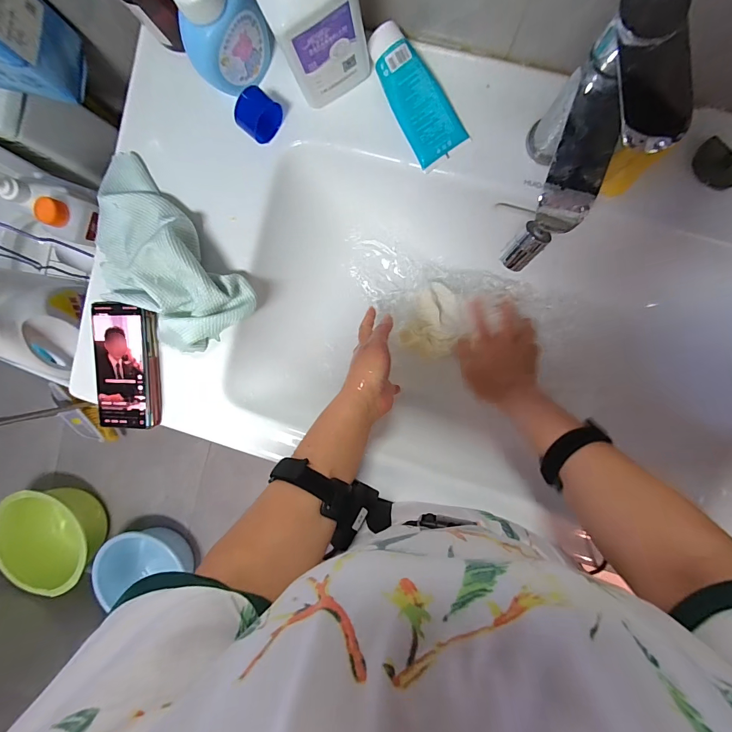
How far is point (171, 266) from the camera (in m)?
0.406
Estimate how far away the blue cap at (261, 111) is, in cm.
41.9
